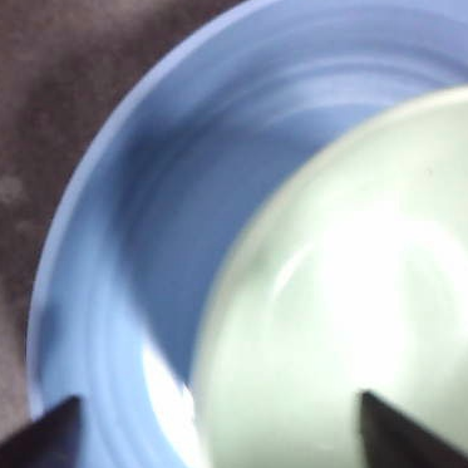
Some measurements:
how far left or right do the fingers have to go to be in line with the bowl at (414,296)
(in centimeters) Round it.
6 cm to the right
In gripper-forward terms, how far away is the bowl at (414,296) from the tips, in centimeters? Round it.
6 cm
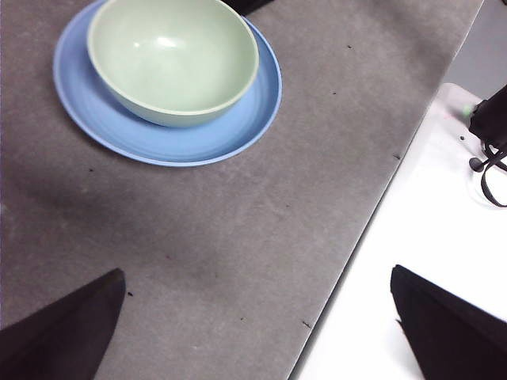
how far left or right do the fingers have to go to be in line with the bowl at (170,59)
(in centimeters) Round it.
10 cm to the left
In gripper-forward terms, how far away is the plate at (190,135) from the tips, in centimeters? Round it.
26 cm
